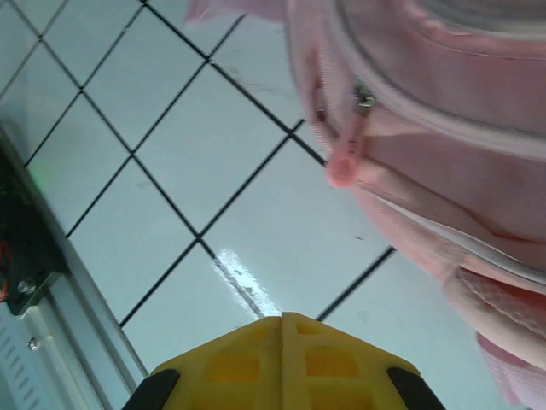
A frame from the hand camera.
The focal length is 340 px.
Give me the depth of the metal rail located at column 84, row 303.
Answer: 11 inches.
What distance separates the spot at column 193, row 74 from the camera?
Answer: 11 inches.
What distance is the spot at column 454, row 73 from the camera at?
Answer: 5 inches.
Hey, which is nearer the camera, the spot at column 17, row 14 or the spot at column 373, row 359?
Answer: The spot at column 373, row 359.
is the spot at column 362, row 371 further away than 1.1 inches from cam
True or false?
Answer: True.
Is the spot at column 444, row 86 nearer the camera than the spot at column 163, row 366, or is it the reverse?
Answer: The spot at column 163, row 366.
